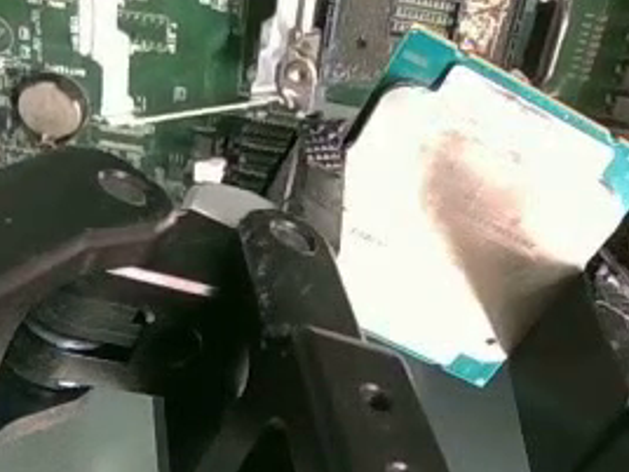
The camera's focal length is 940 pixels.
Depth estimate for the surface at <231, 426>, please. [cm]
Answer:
Approx. 9.8 centimetres
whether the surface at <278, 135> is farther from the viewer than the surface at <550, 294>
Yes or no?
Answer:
Yes
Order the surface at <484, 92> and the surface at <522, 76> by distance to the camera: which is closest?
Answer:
The surface at <484, 92>
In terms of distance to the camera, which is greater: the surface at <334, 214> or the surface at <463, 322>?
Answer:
The surface at <463, 322>
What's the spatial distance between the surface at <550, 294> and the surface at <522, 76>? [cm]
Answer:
Approx. 15.8 centimetres
